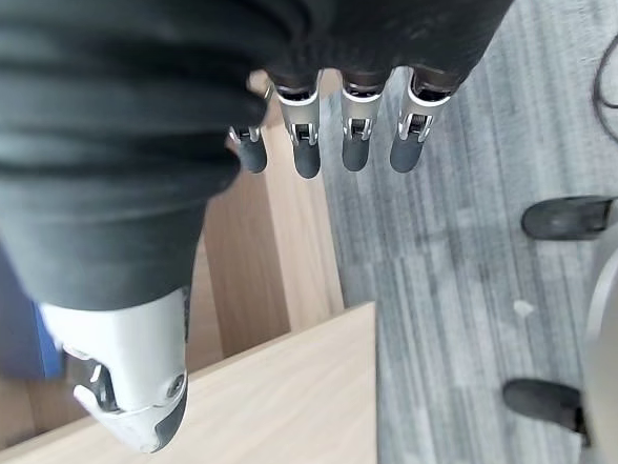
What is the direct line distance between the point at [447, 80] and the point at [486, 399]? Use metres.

Approx. 0.664m

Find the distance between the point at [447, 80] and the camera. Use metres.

Approx. 0.106m

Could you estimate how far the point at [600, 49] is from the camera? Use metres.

Approx. 0.511m

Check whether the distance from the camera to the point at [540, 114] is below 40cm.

Nope

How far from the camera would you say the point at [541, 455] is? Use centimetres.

Approx. 56.1cm

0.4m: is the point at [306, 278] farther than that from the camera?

Yep

